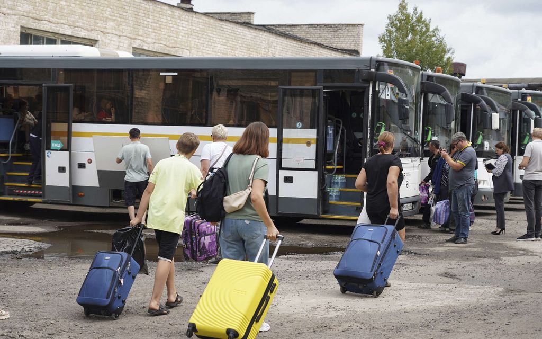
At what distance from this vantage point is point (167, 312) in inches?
268

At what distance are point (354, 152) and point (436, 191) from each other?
175cm

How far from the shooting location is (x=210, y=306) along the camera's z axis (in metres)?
5.39

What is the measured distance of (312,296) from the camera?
7750 millimetres

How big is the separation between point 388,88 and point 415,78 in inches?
47.1

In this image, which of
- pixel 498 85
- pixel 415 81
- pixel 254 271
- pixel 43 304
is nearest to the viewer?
pixel 254 271

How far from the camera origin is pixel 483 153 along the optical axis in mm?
17438

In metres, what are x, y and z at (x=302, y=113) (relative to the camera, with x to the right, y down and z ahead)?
(0.55, -0.99, 12.70)

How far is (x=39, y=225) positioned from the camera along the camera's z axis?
1366 centimetres

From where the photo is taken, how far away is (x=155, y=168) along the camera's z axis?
6.89 metres

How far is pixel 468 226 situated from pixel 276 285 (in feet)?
23.1

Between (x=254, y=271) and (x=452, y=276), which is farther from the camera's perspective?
(x=452, y=276)

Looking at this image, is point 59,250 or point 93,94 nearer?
point 59,250

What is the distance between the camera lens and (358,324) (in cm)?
658

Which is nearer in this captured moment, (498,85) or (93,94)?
(93,94)

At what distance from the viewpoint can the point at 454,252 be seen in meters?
11.0

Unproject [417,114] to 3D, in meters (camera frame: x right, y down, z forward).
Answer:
(2.75, -1.04, 13.55)

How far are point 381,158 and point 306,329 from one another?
8.65ft

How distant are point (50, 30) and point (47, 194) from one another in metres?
9.50

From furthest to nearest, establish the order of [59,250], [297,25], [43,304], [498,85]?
[297,25]
[498,85]
[59,250]
[43,304]

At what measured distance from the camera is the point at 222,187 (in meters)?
6.05

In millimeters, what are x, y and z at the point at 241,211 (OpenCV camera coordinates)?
(-245, 351, 6031)

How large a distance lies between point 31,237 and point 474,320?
25.9 feet
